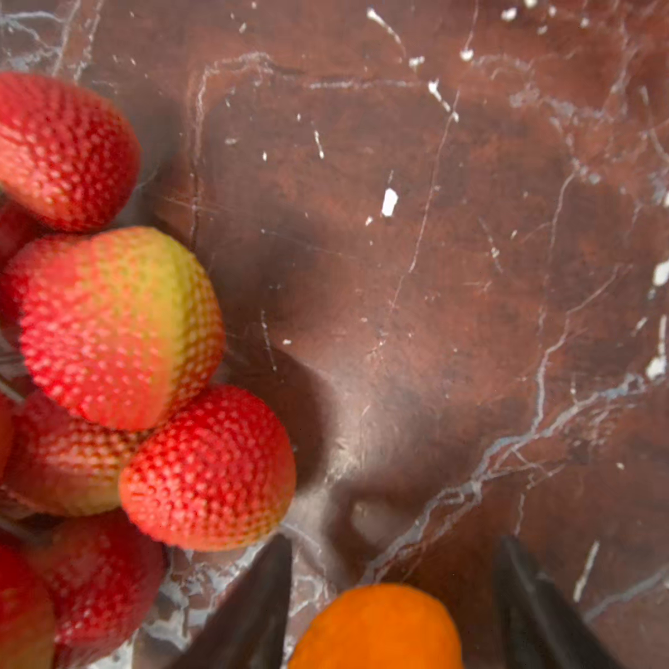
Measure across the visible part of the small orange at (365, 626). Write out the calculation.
Real span ≈ 3.2 cm
Opposite edges: (310, 626), (454, 626)
Span in pixels = 454 - 310 = 144 px
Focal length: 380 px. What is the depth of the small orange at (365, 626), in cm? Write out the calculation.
Depth = focal length * real span / span in pixels = 380 * 3.2 / 144 = 8.4 cm
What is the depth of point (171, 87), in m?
0.13
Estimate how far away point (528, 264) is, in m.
0.10
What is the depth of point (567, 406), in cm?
9.9
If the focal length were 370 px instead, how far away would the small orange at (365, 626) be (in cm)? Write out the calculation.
Depth = focal length * real span / span in pixels = 370 * 3.2 / 144 = 8.2 cm
